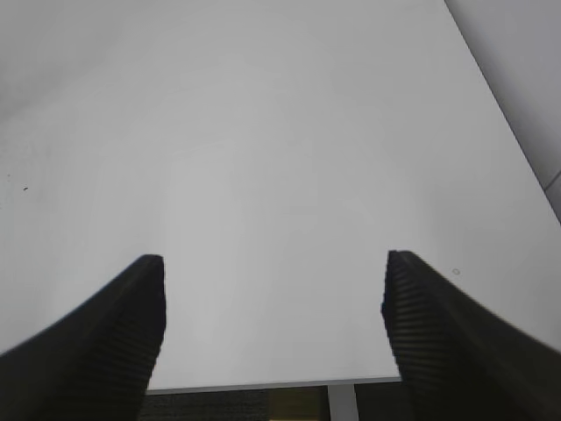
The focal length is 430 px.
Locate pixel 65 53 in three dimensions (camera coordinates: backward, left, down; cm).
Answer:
(-53.3, 26.7, -17.4)

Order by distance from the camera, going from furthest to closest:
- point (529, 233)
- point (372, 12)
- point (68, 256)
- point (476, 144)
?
point (372, 12), point (476, 144), point (529, 233), point (68, 256)

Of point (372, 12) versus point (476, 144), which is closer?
point (476, 144)

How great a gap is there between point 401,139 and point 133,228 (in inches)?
11.44

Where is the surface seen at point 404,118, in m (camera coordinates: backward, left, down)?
(-0.489, -0.138, -0.086)

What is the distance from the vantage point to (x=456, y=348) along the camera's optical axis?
0.262 ft

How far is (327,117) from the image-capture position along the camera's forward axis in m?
0.484

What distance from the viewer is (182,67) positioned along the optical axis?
526mm

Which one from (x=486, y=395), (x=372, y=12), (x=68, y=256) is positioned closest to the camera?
(x=486, y=395)

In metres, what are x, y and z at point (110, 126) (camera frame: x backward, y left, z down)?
(-0.464, 0.185, -0.073)

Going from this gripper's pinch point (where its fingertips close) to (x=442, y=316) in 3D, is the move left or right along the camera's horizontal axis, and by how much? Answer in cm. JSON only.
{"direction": "right", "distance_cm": 3.3}

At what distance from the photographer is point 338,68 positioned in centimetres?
53.6

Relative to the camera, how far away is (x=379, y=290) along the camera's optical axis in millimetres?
365

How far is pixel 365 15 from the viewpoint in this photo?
60.8cm

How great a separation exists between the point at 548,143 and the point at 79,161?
0.507 metres

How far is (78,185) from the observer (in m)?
0.417

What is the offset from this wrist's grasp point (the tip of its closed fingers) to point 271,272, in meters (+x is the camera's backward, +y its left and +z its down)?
(-0.250, 0.009, 0.042)

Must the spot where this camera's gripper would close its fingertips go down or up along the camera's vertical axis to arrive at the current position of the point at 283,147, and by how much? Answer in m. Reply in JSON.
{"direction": "up", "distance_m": 0.075}

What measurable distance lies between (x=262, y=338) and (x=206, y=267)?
0.256 feet

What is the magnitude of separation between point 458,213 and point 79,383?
0.400m

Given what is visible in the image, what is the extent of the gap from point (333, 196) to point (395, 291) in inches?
12.22

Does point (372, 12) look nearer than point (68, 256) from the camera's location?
No

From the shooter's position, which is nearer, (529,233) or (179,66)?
(529,233)

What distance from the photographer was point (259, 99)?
498 mm

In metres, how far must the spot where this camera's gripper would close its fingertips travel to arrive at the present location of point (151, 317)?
0.035

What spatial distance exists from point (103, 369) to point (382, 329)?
29.8cm

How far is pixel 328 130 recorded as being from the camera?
474 mm
